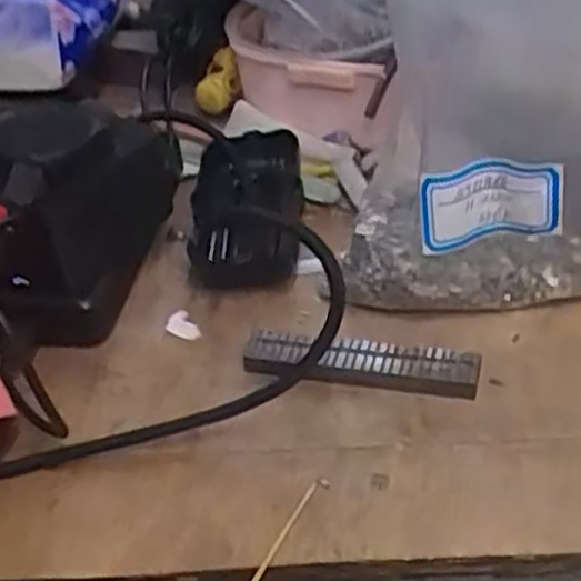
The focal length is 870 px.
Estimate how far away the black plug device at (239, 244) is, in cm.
43.4
